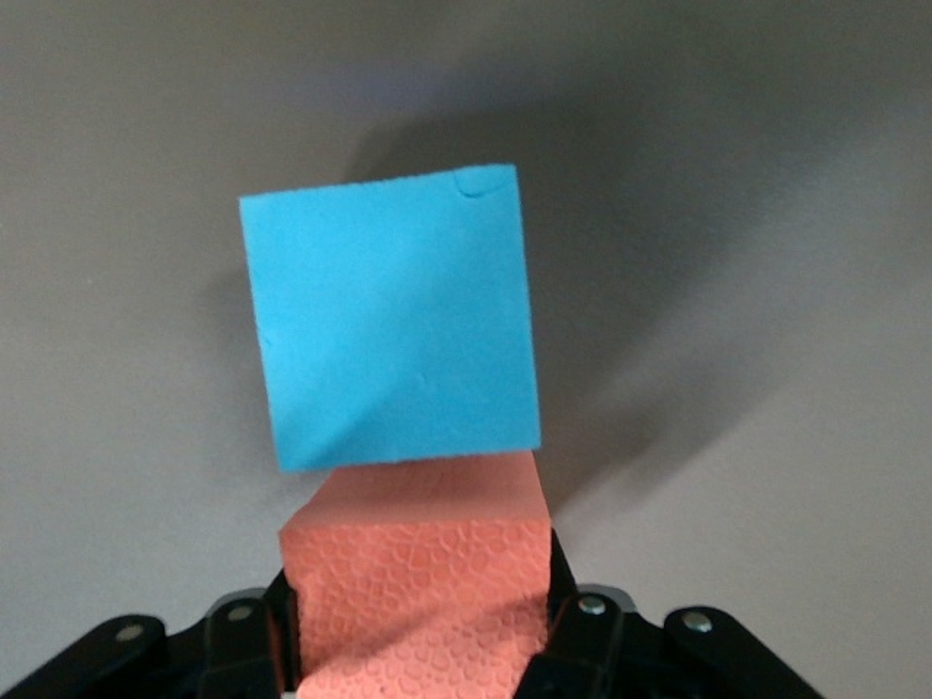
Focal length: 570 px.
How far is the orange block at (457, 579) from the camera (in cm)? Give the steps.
Physical size ~ 5.3 cm
Opposite edges: (298, 593), (547, 572)
Apparent size = sqrt((547 - 298)**2 + (593 - 572)**2) = 250 px
Distance = focal length * physical size / apparent size = 570 * 5.3 / 250 = 12.1 cm
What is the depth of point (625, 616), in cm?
11.0
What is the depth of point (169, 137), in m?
0.174
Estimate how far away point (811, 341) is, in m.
0.174
